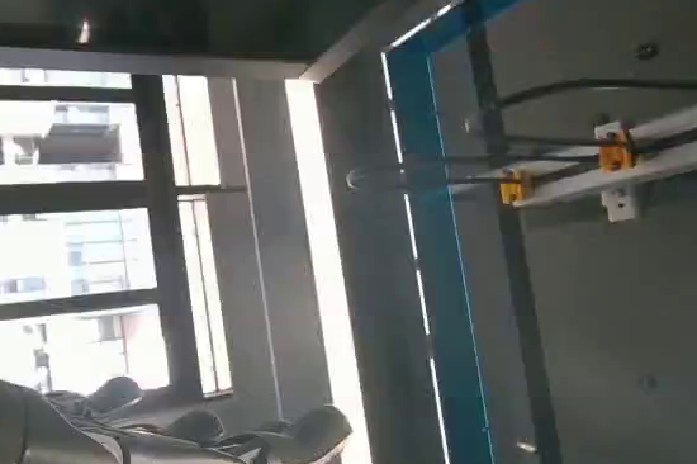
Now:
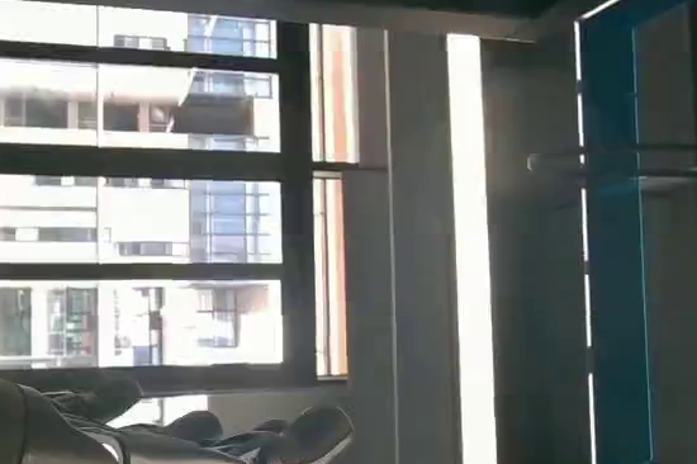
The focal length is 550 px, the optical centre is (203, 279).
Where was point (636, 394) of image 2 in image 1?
[469, 372]
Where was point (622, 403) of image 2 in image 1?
[459, 381]
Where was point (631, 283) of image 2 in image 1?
[454, 276]
